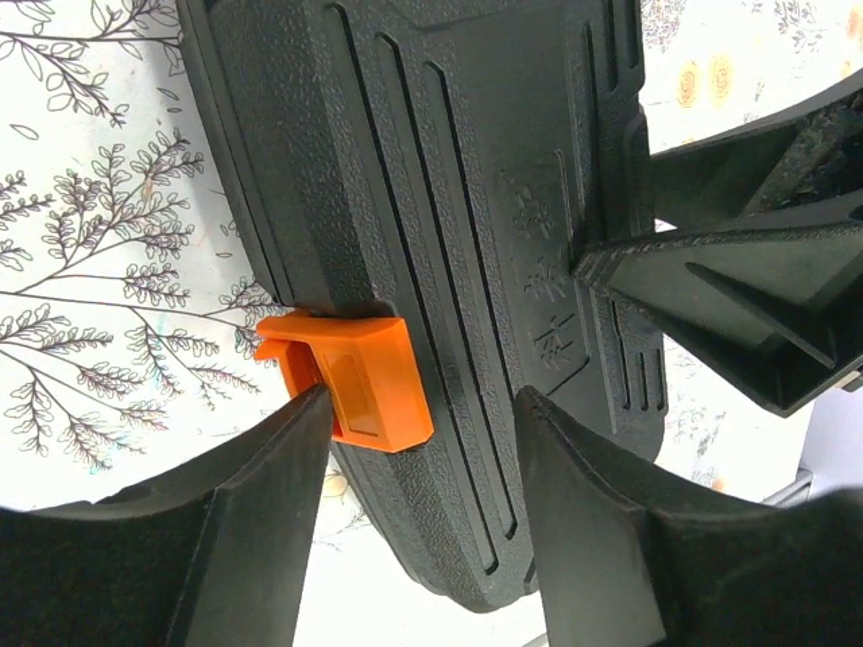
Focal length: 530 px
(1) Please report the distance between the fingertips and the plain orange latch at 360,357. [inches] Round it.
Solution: It's 1 inch.
